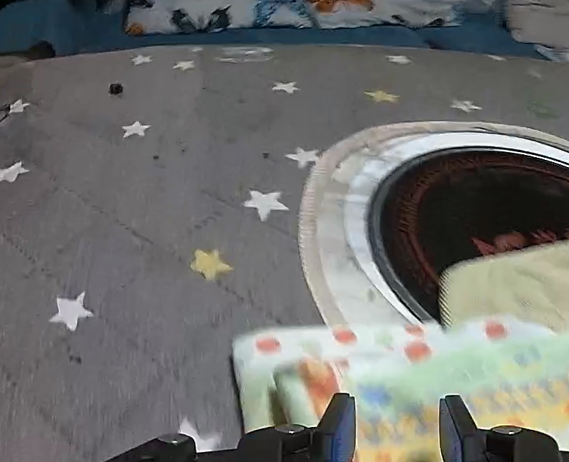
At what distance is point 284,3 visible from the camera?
1.646m

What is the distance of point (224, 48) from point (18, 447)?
1.465ft

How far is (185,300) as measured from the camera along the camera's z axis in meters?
0.256

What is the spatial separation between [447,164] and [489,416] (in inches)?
9.00

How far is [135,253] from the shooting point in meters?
0.282

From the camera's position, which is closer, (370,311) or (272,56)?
(370,311)

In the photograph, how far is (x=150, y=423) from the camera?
0.662 feet

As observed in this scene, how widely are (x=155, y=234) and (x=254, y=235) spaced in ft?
0.184

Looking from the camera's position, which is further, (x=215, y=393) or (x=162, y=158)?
(x=162, y=158)

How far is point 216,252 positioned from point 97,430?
0.384 ft

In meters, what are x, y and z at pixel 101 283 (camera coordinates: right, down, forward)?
(-0.095, 0.025, 0.263)

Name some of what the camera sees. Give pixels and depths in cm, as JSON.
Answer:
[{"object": "star-print worktop", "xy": [59, 233], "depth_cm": 29.5}, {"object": "round inset hob", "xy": [530, 219], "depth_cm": 32.0}, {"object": "cloth", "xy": [545, 405], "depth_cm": 18.0}]

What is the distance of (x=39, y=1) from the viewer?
1200 mm

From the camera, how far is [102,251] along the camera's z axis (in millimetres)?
282

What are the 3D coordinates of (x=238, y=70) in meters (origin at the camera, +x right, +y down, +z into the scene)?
(-0.047, -0.150, 0.486)

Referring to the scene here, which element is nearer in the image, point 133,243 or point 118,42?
point 133,243

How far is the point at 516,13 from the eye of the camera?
1849 mm

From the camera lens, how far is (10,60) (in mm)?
1155
